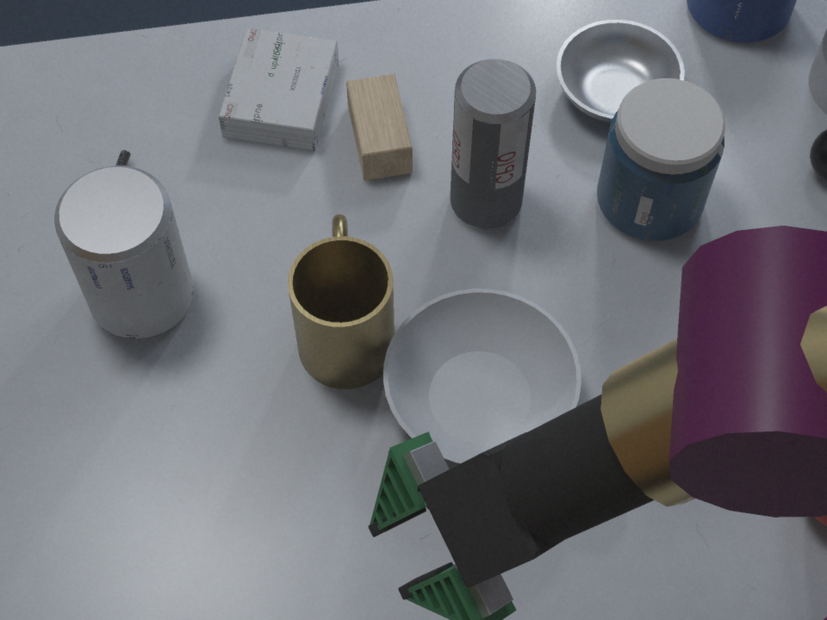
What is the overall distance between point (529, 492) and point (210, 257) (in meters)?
0.413

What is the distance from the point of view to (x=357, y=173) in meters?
0.993

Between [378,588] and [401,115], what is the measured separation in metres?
0.348

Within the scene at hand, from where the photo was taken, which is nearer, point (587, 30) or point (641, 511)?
point (641, 511)

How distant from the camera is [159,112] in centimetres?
102.1

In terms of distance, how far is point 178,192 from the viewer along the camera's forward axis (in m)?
0.985

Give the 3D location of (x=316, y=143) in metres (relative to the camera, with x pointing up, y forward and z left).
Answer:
(0.125, 1.002, 0.073)

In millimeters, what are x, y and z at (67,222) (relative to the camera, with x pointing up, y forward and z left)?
(55, 841, 218)

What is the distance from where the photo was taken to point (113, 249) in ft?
2.728

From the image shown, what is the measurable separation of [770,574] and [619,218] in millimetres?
269

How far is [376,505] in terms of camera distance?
2.270 feet

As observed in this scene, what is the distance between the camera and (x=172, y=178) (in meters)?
0.991

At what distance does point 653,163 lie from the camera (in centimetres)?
88.5

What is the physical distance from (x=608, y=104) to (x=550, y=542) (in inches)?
18.66

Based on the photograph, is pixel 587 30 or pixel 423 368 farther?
pixel 587 30

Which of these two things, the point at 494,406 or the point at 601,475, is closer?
the point at 601,475

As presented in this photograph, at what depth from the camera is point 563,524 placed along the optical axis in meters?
0.619

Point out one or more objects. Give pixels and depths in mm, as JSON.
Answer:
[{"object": "can", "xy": [125, 251], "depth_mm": 831}, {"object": "block", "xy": [379, 127], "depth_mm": 973}]
